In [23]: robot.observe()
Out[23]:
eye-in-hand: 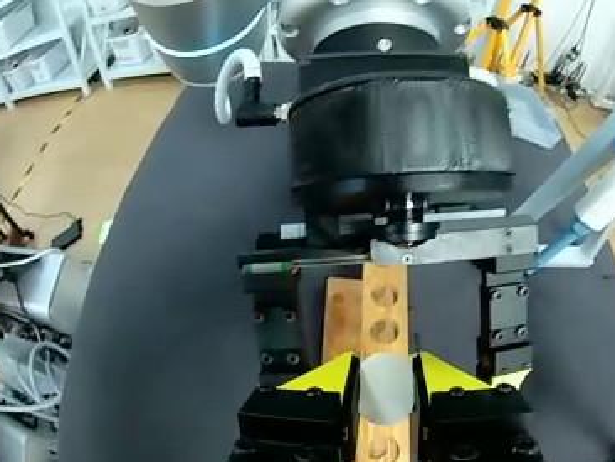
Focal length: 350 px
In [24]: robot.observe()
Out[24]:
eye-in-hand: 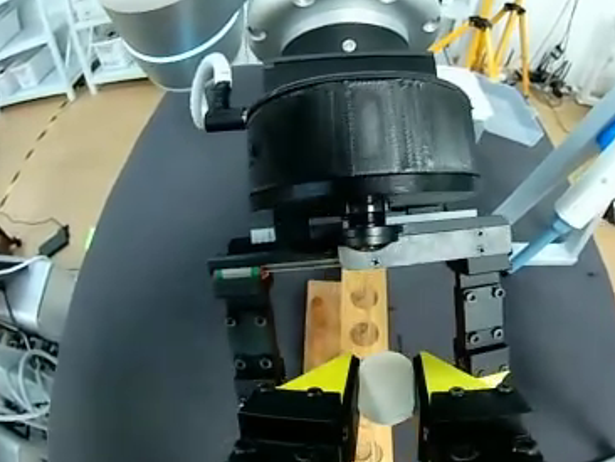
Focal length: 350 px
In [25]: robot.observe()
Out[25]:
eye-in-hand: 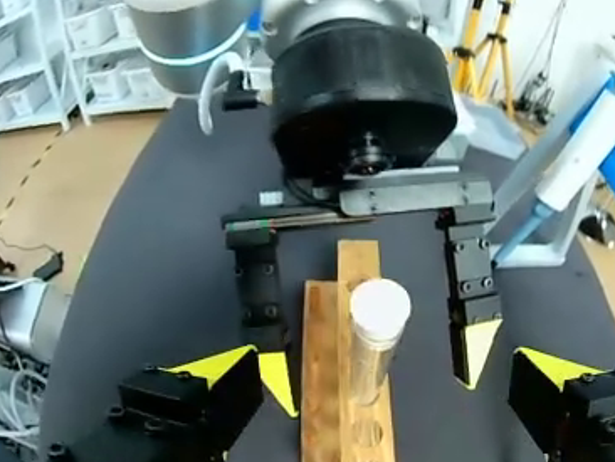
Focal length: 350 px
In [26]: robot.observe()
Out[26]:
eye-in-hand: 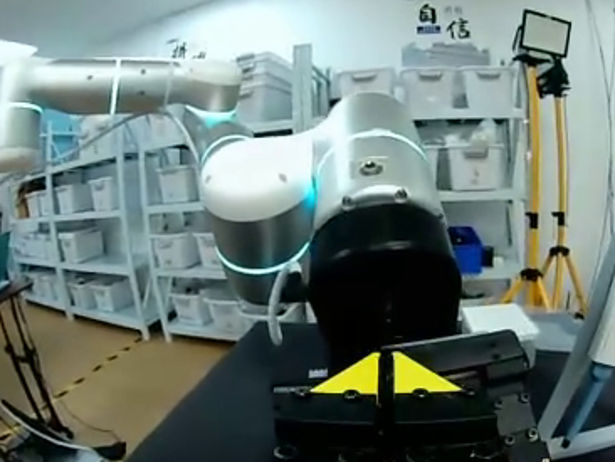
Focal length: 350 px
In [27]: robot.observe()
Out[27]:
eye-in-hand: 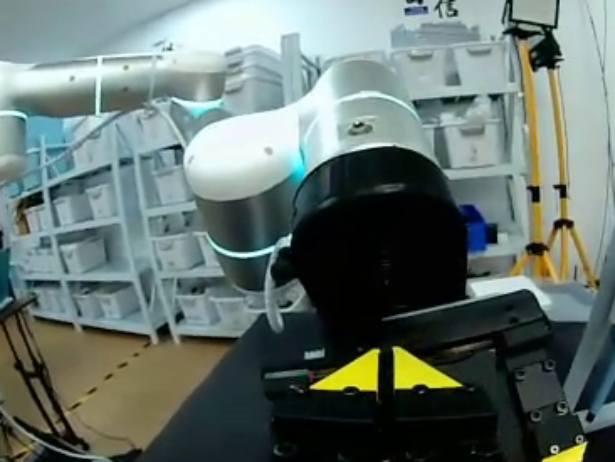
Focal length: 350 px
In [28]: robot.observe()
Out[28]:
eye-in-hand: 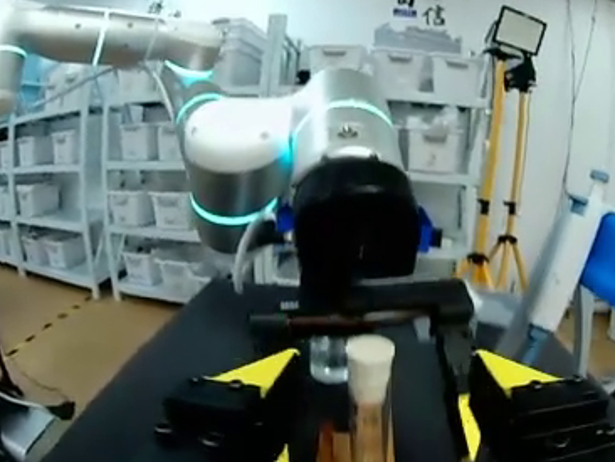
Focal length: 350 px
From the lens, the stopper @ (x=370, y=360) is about 0.147 m away.
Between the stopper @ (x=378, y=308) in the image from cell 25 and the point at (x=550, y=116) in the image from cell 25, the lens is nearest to the stopper @ (x=378, y=308) in the image from cell 25.
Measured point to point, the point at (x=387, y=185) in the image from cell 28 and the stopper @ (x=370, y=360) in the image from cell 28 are 0.081 m apart.
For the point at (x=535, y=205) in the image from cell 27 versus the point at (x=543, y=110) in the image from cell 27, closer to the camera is the point at (x=535, y=205) in the image from cell 27.
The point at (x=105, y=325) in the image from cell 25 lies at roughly 0.353 m from the camera.
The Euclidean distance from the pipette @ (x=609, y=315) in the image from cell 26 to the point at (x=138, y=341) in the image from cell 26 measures 2.795 m.
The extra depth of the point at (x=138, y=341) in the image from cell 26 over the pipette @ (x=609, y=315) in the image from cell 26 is 2.215 m.
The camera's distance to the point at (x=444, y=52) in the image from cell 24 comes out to 1.741 m.
